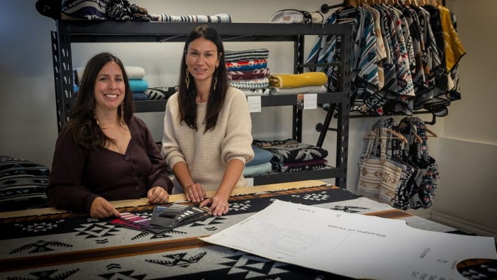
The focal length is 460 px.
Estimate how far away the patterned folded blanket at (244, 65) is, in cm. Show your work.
Edge pixels: (226, 67), (267, 63)
Real span ≈ 21.1 cm
Span in pixels = √((267 − 226)² + (67 − 63)²) = 41 px
Depth = focal length × real span / span in pixels = 460 × 21.1 / 41 = 236.7 cm
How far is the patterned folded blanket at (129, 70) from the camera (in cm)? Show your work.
Edge pixels: (73, 75), (145, 71)
Real span ≈ 31.3 cm
Span in pixels = √((145 − 73)² + (75 − 71)²) = 72 px
Depth = focal length × real span / span in pixels = 460 × 31.3 / 72 = 200.0 cm
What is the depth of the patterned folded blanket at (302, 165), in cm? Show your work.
Edge pixels: (271, 167), (327, 164)
Real span ≈ 30.3 cm
Span in pixels = √((327 − 271)² + (167 − 164)²) = 56 px
Depth = focal length × real span / span in pixels = 460 × 30.3 / 56 = 248.9 cm
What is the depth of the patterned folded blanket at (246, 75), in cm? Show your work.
Edge pixels: (227, 76), (270, 73)
Real span ≈ 21.9 cm
Span in pixels = √((270 − 227)² + (76 − 73)²) = 43 px
Depth = focal length × real span / span in pixels = 460 × 21.9 / 43 = 234.3 cm
